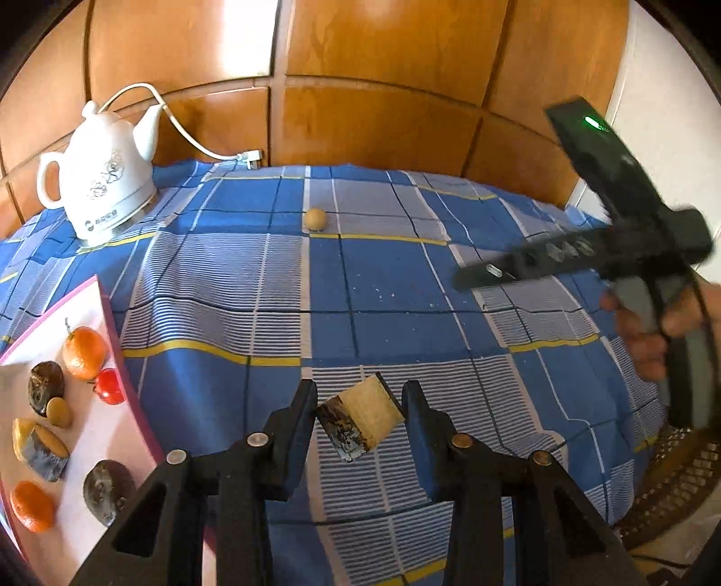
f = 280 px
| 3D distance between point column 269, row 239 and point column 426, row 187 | 11.5 in. |
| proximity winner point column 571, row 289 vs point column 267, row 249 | Point column 267, row 249. |
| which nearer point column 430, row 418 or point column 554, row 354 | Point column 430, row 418. |
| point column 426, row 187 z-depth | 16.7 in. |
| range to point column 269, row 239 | 10.8 in. |
